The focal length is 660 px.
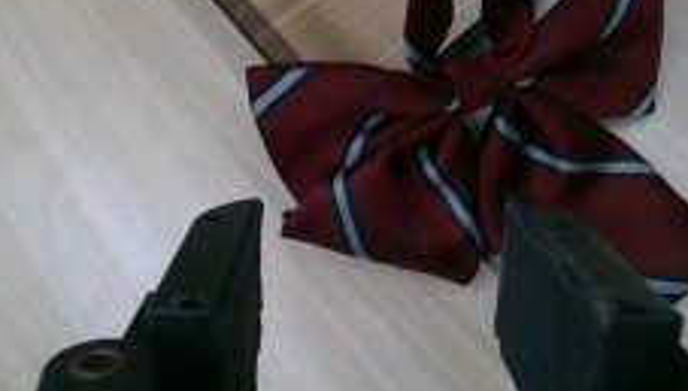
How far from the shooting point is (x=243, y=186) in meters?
0.246

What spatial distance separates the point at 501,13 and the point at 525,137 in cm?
4.7

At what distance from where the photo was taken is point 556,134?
0.209 metres

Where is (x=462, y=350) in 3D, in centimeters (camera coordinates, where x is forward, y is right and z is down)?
(22.3, 4.0, 5.2)

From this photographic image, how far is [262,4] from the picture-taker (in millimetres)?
246

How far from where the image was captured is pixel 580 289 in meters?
0.076

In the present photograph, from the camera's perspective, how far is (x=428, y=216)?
0.212 meters

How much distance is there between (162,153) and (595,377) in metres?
0.210

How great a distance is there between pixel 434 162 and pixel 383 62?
0.047 meters

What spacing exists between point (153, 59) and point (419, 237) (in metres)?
0.131

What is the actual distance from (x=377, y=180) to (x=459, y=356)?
0.225 ft

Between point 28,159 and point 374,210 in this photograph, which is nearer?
point 374,210

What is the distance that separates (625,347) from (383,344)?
16.2cm

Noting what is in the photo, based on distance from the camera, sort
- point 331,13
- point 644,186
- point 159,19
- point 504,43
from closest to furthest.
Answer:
point 504,43
point 644,186
point 331,13
point 159,19

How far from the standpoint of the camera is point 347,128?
0.652 ft

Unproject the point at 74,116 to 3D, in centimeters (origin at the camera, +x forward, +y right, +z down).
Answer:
(26.4, -11.0, -3.2)

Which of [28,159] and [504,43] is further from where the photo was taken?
[28,159]

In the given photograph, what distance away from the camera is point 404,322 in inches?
8.96

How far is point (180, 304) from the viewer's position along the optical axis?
0.236 ft

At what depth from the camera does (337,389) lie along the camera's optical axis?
0.749 ft

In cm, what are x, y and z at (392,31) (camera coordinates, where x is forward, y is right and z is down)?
(23.6, 1.7, -5.8)

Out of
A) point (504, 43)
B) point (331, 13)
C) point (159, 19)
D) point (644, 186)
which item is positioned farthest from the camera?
point (159, 19)

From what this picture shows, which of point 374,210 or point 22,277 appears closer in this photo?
point 374,210
